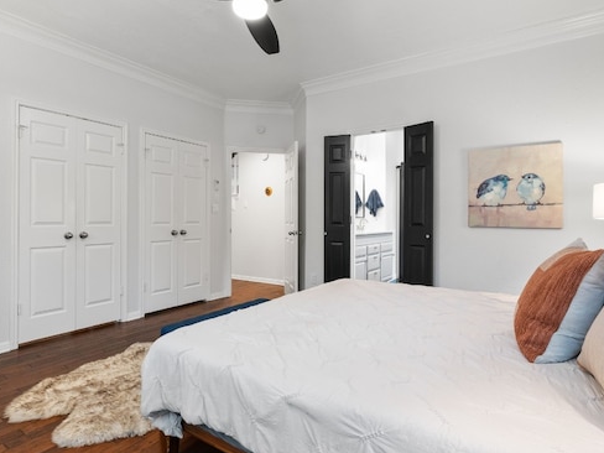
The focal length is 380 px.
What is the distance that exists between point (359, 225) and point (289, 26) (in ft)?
10.4

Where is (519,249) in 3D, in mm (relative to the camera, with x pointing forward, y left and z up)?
(3415, -1924, -202)

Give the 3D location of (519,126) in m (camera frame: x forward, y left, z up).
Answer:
(3.41, -1.92, 0.89)

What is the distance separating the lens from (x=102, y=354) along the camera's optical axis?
9.47ft

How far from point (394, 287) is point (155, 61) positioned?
3258mm

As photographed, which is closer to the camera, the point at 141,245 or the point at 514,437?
the point at 514,437

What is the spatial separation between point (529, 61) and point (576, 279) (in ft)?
9.33

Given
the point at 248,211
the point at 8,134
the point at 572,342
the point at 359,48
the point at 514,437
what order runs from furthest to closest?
the point at 248,211
the point at 359,48
the point at 8,134
the point at 572,342
the point at 514,437

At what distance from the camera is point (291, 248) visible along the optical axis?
4.70m

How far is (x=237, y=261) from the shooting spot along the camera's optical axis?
6798 mm

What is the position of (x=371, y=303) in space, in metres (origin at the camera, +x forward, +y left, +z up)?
(2.00, -0.37, -0.41)

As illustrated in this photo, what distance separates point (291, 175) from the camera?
4692mm

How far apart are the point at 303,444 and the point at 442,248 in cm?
308

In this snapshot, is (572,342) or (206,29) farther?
(206,29)

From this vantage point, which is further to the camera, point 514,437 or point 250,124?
point 250,124

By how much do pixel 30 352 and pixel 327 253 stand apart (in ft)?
9.60

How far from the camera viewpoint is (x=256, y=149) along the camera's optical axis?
16.8ft

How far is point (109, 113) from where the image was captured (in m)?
3.67

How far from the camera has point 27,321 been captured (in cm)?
310

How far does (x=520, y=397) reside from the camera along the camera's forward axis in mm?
976

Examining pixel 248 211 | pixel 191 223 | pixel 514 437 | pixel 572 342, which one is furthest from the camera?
pixel 248 211

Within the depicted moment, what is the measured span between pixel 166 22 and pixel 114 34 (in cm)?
54

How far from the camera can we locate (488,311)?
1.86 meters
